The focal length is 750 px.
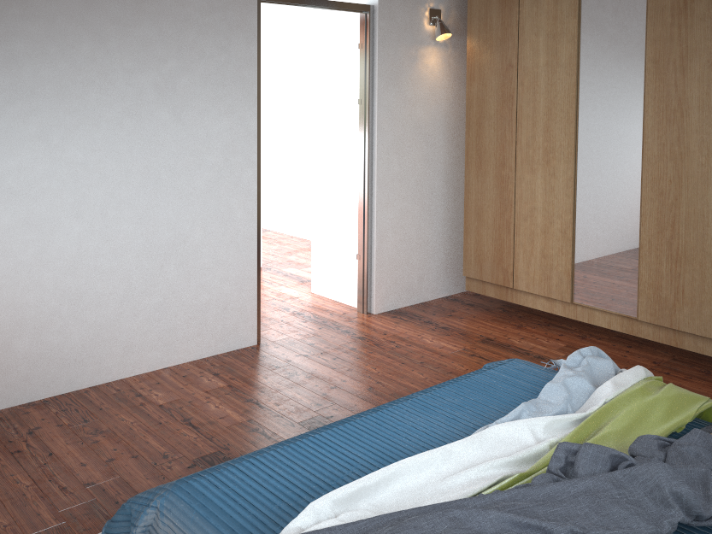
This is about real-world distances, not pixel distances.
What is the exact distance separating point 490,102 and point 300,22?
311 centimetres

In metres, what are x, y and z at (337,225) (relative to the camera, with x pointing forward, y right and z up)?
(5.39, -0.13, 0.30)

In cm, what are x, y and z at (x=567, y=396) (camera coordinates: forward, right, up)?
(293, 80, -48)

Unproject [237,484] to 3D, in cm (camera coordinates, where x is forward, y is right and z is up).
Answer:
(245, -36, -66)

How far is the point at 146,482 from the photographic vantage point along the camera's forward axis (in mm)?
3073

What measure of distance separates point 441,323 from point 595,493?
116 inches

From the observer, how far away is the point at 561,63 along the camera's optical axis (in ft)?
14.5

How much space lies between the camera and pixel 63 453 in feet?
10.8

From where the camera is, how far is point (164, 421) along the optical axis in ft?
11.8

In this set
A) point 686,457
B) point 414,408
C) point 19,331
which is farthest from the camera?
point 19,331

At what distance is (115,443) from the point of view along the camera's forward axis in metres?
3.39

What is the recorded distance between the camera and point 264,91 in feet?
26.0

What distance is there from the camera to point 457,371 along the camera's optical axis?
4.20m

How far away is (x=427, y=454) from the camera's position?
7.96 feet

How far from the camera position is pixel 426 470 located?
2413 millimetres

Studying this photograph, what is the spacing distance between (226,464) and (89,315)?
5.42 feet

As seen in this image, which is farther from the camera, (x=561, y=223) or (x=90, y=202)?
(x=561, y=223)

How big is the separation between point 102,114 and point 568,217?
2.77 metres

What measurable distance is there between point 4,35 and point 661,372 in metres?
3.76

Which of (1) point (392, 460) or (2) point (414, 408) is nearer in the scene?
(1) point (392, 460)

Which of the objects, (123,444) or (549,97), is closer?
(123,444)

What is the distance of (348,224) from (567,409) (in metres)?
2.67

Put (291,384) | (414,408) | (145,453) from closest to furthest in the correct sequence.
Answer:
(414,408) < (145,453) < (291,384)
